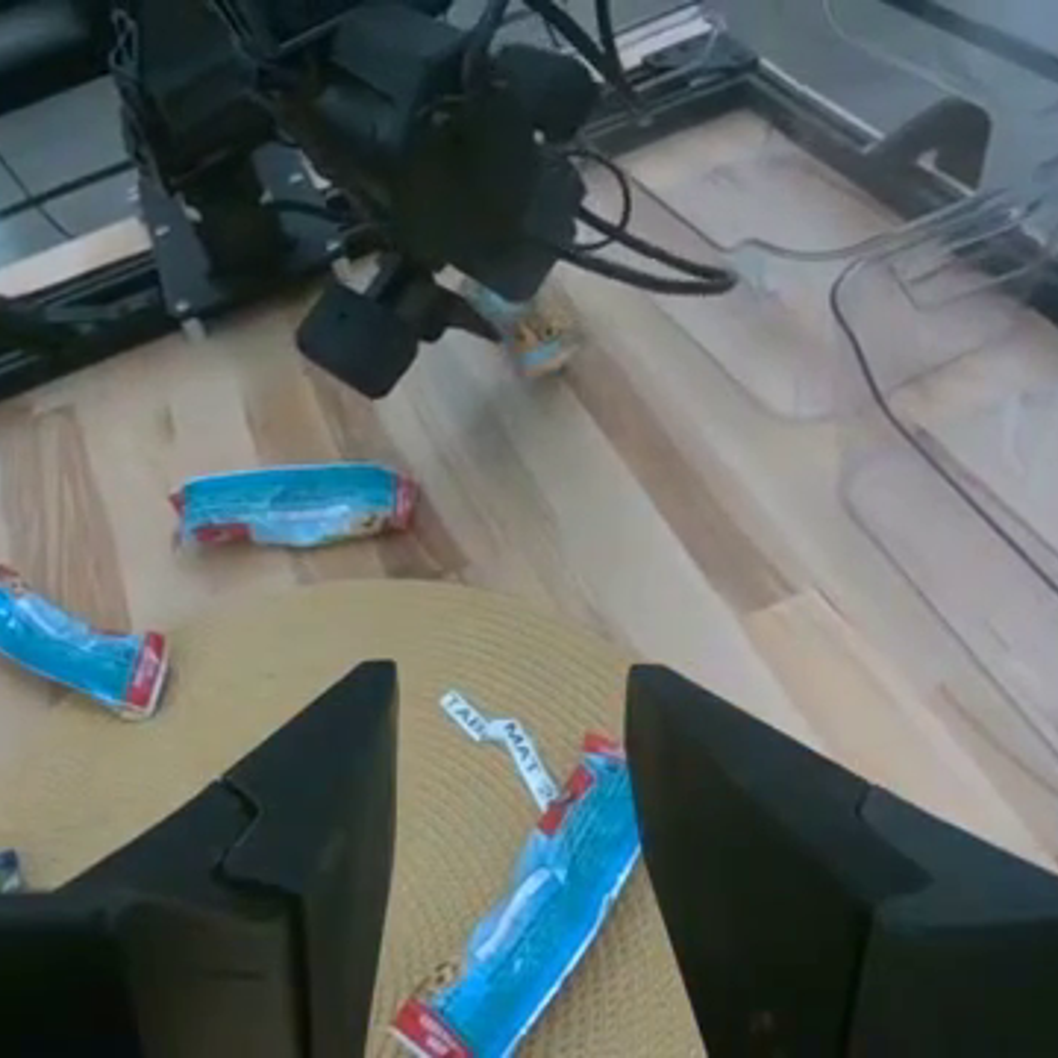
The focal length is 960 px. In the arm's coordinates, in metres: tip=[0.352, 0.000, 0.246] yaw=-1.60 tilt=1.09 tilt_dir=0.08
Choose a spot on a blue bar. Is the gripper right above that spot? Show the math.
Blue bar: pixel (524, 897)
Going straight down, the gripper lands: below the image
Error right in the image ~ -0.026 m
Error up in the image ~ 0.066 m
Image right, in the arm's axes = (cos(yaw), sin(yaw)) = (cos(-1.60), sin(-1.60)) = (-0.029, -1.000)
Image up, in the arm's axes = (-sin(yaw), cos(yaw)) = (1.000, -0.029)
Move = error right * image right + error up * image up = -0.026 * (-0.029, -1.000) + 0.066 * (1.000, -0.029) = (0.067, 0.024) m
Goal = tip + move = (0.352, 0.000) + (0.067, 0.024) = (0.419, 0.024) m
Distance to move = sqrt(0.067**2 + 0.024**2) = 0.071 m
Lined up (within 0.02 m)? 0.071 >= 0.02, so no
